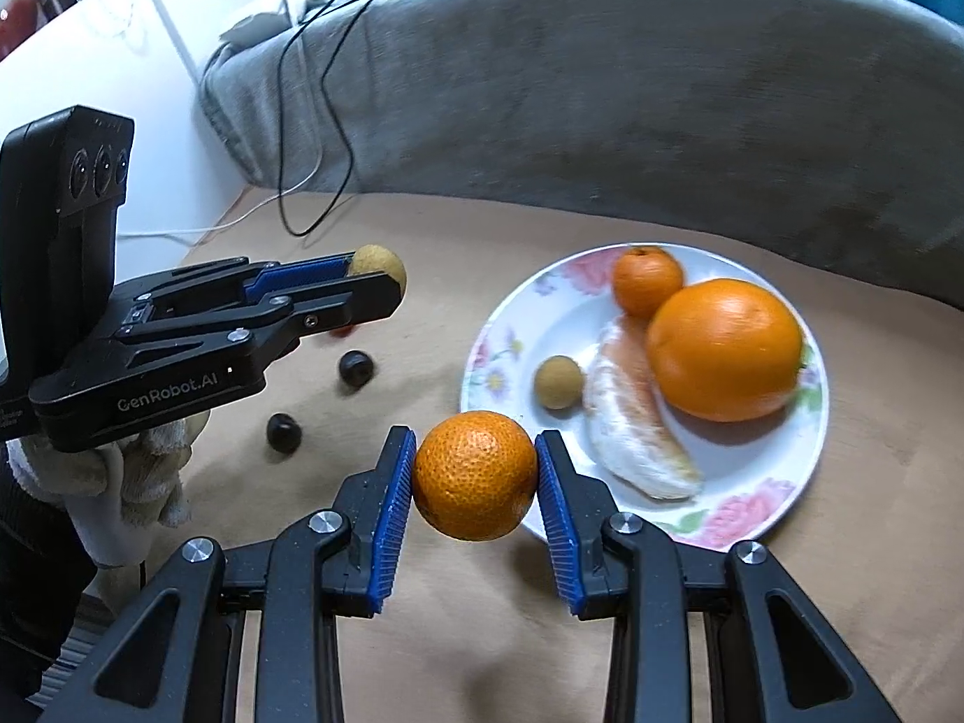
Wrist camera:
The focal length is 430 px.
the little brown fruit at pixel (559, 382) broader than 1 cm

Yes

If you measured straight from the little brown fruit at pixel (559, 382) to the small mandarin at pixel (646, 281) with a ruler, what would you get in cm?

6.6 cm

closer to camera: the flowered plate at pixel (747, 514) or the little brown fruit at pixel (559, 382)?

The flowered plate

